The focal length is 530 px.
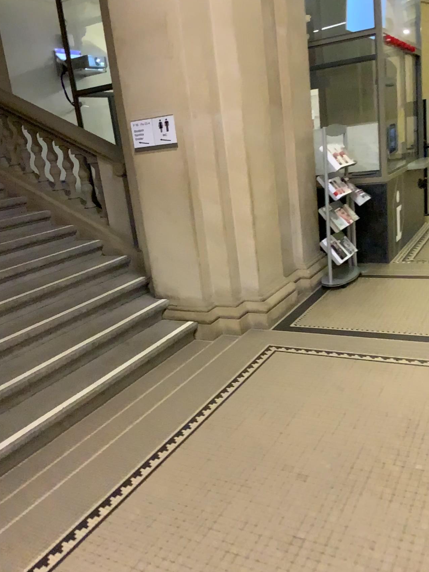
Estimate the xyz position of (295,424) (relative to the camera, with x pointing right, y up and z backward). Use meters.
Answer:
(0.45, -0.78, -3.00)

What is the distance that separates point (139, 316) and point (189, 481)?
2.03m

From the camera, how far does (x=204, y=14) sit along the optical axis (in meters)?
3.99

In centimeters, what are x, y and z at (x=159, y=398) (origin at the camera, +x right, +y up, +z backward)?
(-36, -75, -351)

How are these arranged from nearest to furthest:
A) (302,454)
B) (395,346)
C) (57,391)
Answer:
(302,454) < (57,391) < (395,346)

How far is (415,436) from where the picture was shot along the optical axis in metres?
2.74

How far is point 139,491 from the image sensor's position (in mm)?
2558

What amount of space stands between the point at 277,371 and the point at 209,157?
5.98ft

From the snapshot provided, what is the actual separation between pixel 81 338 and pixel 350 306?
235 cm

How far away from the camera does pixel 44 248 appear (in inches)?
196

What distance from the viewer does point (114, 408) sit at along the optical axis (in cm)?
343

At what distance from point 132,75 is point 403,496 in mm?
3449

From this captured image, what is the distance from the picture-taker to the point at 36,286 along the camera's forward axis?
4.39 metres

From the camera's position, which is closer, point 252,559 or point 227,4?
point 252,559

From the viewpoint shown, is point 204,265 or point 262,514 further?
point 204,265

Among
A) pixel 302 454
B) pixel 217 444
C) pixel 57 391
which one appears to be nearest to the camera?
pixel 302 454

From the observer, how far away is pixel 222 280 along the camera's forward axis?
454 cm

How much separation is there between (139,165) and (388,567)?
3374 mm

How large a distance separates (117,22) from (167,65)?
511 millimetres

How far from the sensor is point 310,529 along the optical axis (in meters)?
2.19

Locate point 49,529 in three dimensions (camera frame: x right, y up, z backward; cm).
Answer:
(-73, -108, -236)

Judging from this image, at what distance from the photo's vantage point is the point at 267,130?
481cm

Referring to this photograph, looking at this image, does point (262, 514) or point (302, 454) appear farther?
point (302, 454)
